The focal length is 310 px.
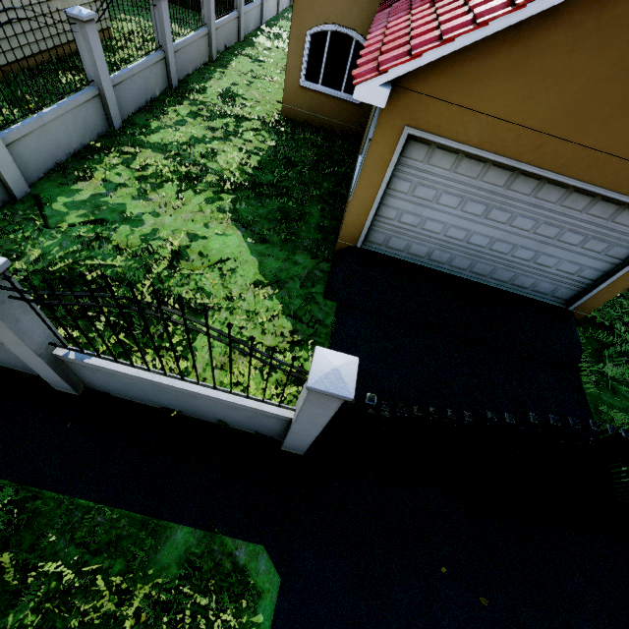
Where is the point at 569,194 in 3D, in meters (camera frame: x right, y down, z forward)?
(4.41, -2.08, 5.43)

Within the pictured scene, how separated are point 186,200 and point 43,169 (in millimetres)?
2979

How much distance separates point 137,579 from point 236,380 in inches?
103

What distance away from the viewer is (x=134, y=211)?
680cm

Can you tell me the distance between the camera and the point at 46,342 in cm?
371

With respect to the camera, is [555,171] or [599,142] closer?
[599,142]

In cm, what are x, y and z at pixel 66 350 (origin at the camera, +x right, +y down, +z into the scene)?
(-302, 44, 382)

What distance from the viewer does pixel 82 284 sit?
18.3ft

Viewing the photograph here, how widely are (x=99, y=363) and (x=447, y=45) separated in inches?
231

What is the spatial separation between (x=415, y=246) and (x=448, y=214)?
3.11 feet

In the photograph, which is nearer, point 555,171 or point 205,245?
point 555,171

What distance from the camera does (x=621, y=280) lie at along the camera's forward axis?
21.0 feet

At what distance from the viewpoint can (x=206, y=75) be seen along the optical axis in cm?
1165

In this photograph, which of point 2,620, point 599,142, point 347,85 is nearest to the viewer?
point 2,620

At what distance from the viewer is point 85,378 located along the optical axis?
434 centimetres

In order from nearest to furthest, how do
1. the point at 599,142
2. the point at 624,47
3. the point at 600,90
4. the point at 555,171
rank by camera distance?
the point at 624,47, the point at 600,90, the point at 599,142, the point at 555,171

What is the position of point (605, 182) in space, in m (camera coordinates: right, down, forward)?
(4.71, -2.14, 5.09)

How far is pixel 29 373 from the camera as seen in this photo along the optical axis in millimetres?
4645

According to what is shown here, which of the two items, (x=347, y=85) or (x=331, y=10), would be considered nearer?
(x=331, y=10)

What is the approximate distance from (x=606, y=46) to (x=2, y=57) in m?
13.4

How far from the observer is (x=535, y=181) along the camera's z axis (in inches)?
212

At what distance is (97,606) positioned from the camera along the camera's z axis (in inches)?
136

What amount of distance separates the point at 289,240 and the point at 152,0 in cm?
807
